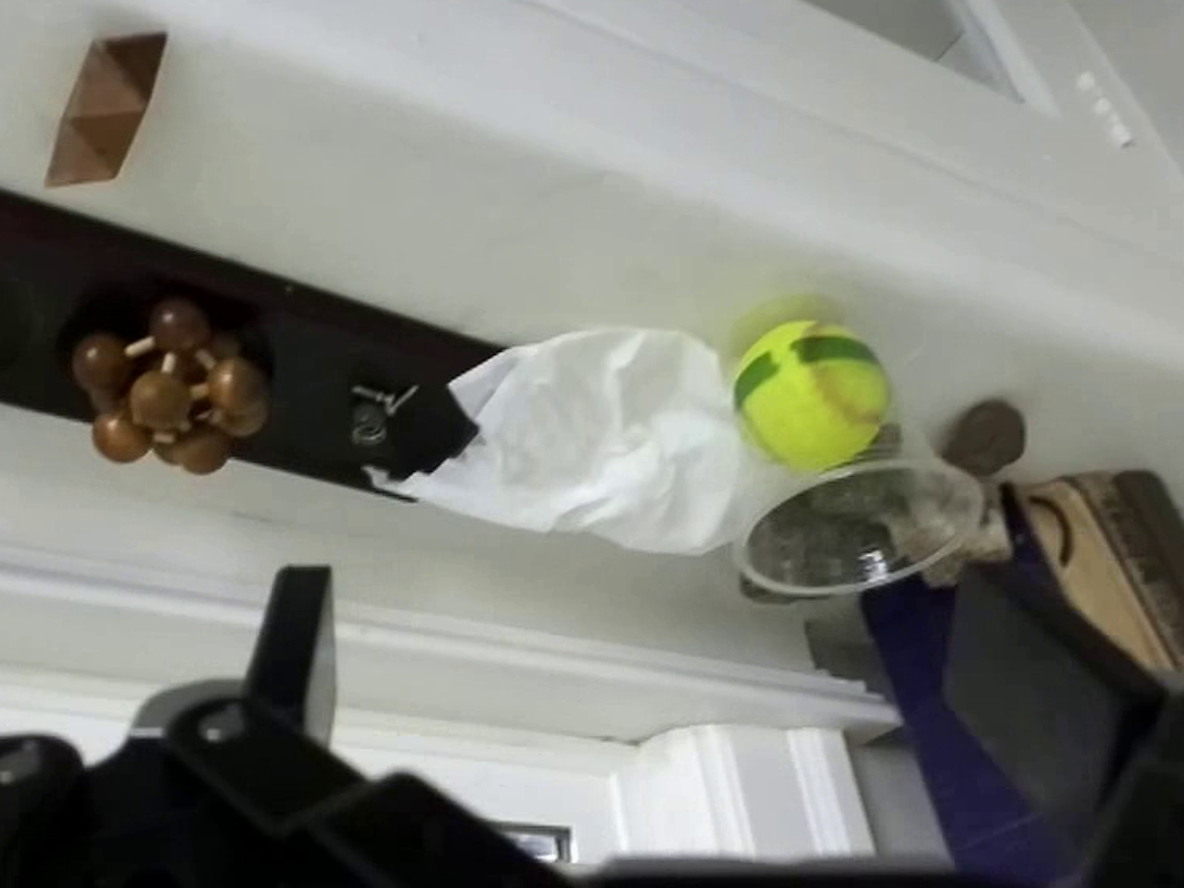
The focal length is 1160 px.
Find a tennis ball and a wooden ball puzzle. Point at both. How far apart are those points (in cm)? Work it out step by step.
Tennis ball: at (810, 389), depth ≈ 47.7 cm
Wooden ball puzzle: at (169, 389), depth ≈ 44.6 cm
Gap across the image ≈ 25.6 cm
Depth gap = 47.7 - 44.6 = 3.1 cm
Total distance = sqrt(gap across the image^2 + depth gap^2) = sqrt(25.6^2 + 3.1^2) = 25.8 cm
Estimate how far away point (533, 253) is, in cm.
47.4
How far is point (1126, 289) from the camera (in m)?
0.587
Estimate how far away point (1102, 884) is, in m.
0.084
